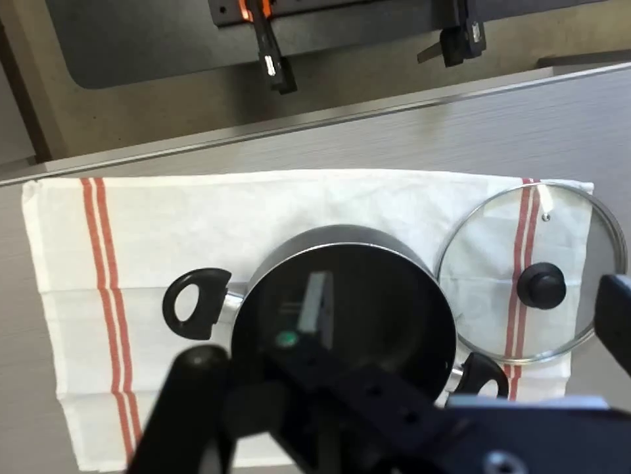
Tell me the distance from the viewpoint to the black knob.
61.4 cm.
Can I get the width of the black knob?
6.2 cm.
